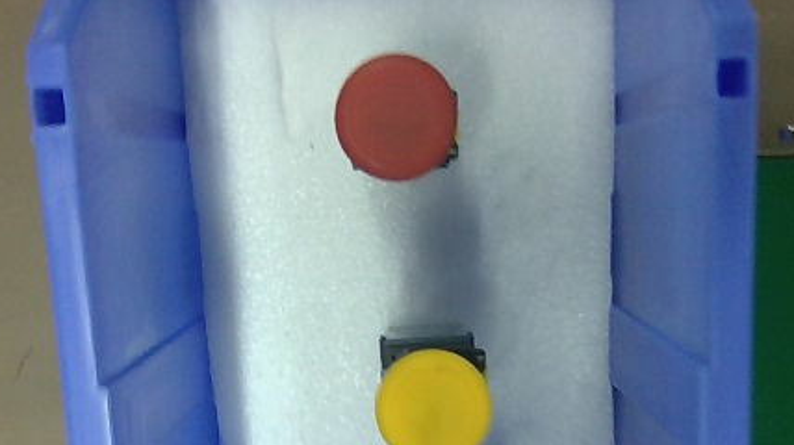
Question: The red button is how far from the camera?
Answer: 10.3 in

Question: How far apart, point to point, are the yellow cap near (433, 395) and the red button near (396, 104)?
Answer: 3.6 in

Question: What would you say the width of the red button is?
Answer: 1.5 in

